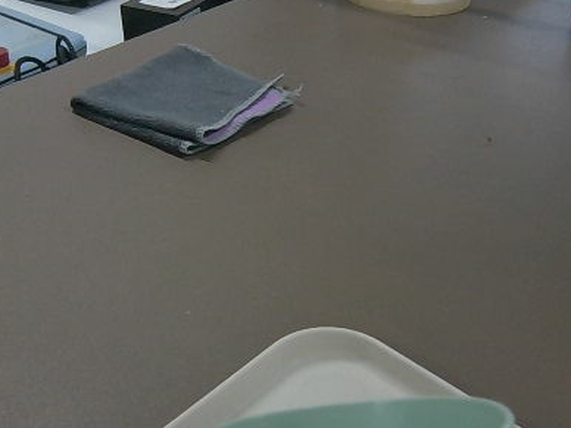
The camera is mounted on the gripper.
Measured in 3D, the distance from the point at 249,289 to the point at 343,0 is 48.8cm.
Measured in 3D, the distance from the point at 193,296 to the point at 115,162 is 14.6cm.
Measured in 3D, the distance from the point at 474,411 to the point at 342,341 is 9.7cm.
The photo places the point at 193,296 at a depth of 34.9cm.
The point at 115,162 has a depth from the camera of 45.6cm.
Of the point at 474,411 and the point at 115,56, the one nearer the lens is the point at 474,411.
Comparing the point at 343,0 with the point at 249,289, the nearer to the camera is the point at 249,289.
